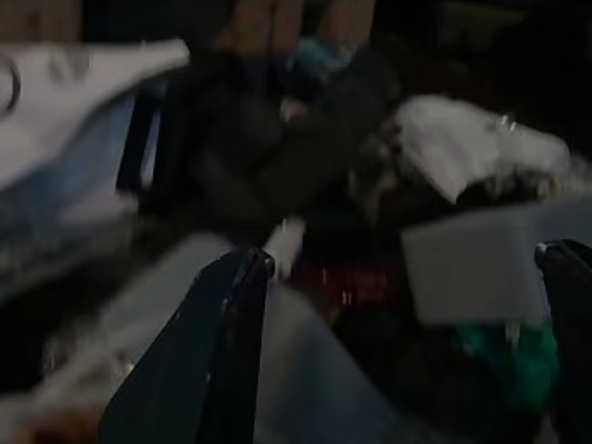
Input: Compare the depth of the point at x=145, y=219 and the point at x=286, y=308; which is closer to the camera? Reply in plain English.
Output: The point at x=286, y=308 sits closer.
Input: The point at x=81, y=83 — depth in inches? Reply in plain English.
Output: It's 11.5in away.
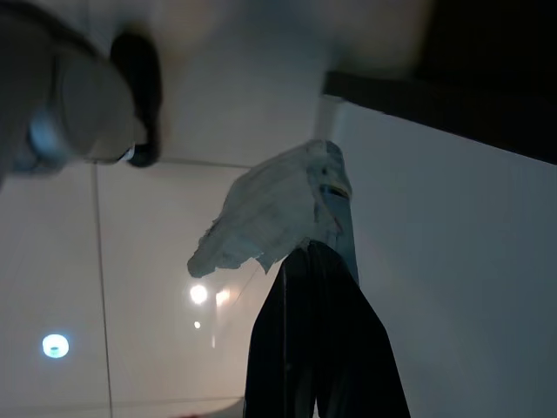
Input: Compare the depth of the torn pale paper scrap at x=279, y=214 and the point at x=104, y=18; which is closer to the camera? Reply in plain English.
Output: The torn pale paper scrap at x=279, y=214 sits closer.
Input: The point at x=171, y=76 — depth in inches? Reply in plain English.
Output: It's 22.8in away.
